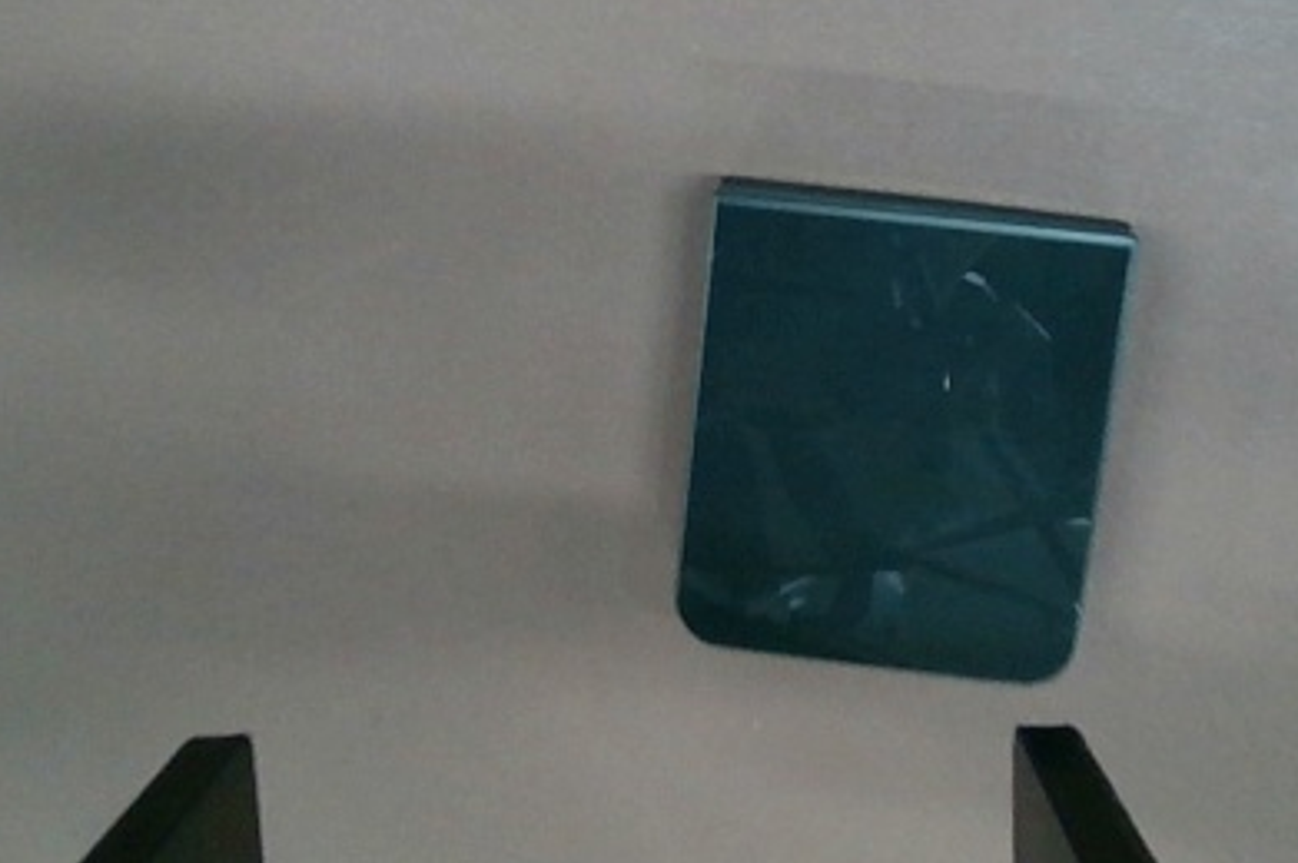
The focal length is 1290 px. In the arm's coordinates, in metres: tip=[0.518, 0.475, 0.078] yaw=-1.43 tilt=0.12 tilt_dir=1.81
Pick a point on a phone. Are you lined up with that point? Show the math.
Phone: pixel (897, 429)
Going straight down, the gripper lands at: (701, 580)
Offset right in the picture ~ 0.034 m
Offset up in the picture ~ 0.027 m
Picture right, in the arm's axes = (cos(yaw), sin(yaw)) = (cos(-1.43), sin(-1.43)) = (0.140, -0.990)
Picture up, in the arm's axes = (-sin(yaw), cos(yaw)) = (0.990, 0.140)
Move = offset right * picture right + offset up * picture up = 0.034 * (0.140, -0.990) + 0.027 * (0.990, 0.140) = (0.031, -0.030) m
New position = tip + move = (0.518, 0.475) + (0.031, -0.030) = (0.549, 0.445) m
Distance to move = sqrt(0.031**2 + (-0.030)**2) = 0.043 m
Lined up (within 0.02 m)? 0.043 >= 0.02, so no
